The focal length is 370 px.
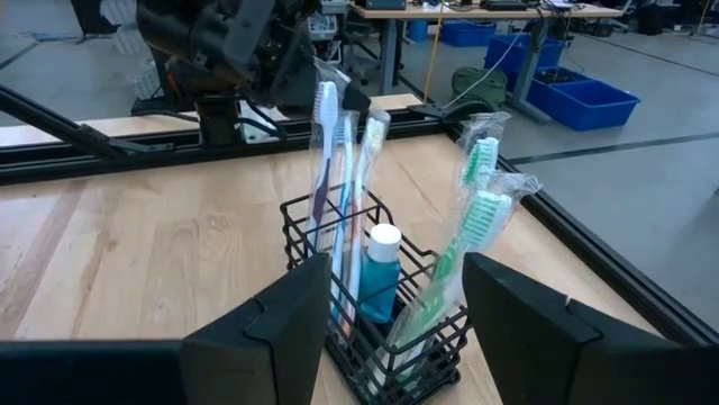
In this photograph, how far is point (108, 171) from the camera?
48.6cm

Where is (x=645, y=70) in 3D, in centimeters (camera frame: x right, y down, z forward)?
(308.8, -145.0, 388.3)

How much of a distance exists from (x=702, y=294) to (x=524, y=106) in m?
1.778

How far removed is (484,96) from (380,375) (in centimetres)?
290.9

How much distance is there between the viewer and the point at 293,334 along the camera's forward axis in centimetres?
6.8

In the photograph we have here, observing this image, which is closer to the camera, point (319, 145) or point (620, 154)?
point (319, 145)

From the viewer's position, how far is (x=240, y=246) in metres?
0.389

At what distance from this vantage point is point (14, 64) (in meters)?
3.052

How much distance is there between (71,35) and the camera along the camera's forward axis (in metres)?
3.767

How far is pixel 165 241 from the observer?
0.390 metres

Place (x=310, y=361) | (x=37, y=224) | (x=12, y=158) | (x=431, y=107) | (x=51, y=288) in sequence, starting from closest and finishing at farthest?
(x=310, y=361)
(x=51, y=288)
(x=37, y=224)
(x=12, y=158)
(x=431, y=107)

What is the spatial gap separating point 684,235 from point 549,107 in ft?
4.476

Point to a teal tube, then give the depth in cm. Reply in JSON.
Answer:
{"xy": [382, 270], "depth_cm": 26.8}

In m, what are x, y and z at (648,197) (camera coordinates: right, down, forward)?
(1.618, -0.037, 2.011)

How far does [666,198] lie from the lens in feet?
6.587

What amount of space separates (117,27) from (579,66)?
4.220 meters

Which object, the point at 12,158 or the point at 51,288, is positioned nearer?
the point at 51,288

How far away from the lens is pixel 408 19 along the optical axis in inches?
77.93
